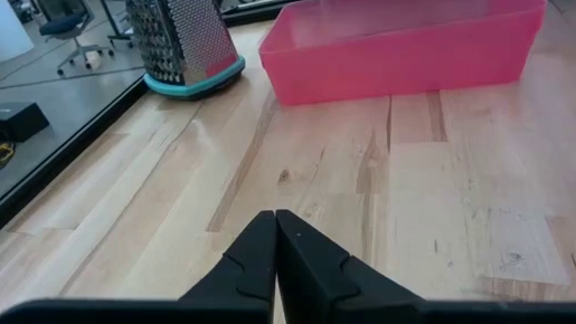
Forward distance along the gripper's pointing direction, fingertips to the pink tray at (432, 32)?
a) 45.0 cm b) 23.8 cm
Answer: b)
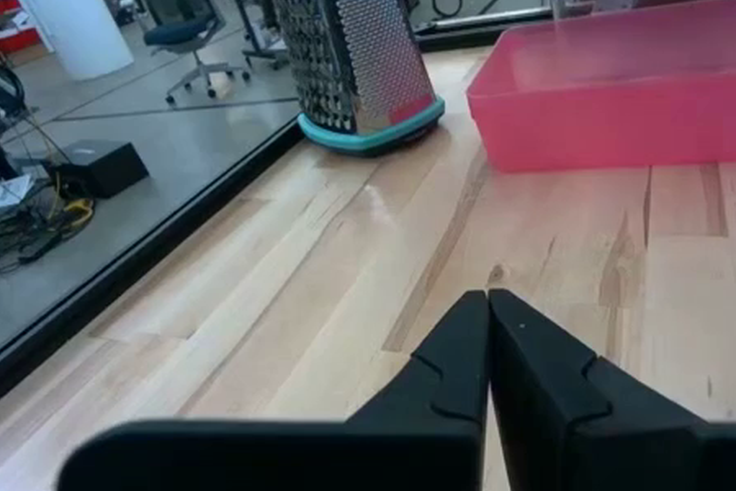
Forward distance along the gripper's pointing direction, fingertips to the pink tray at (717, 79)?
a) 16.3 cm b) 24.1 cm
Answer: b)
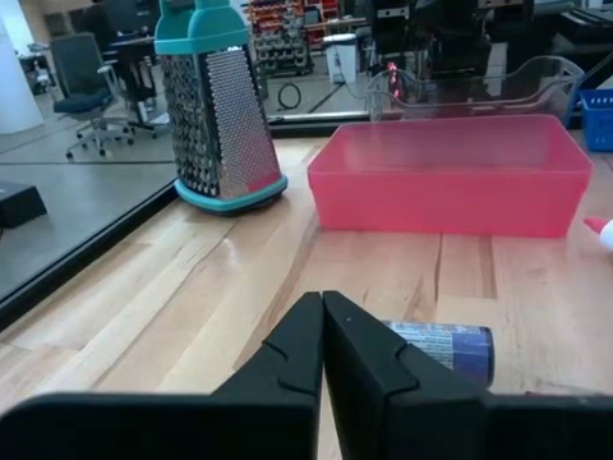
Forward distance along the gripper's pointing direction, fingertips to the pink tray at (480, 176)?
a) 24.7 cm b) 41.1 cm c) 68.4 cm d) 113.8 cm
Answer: a)
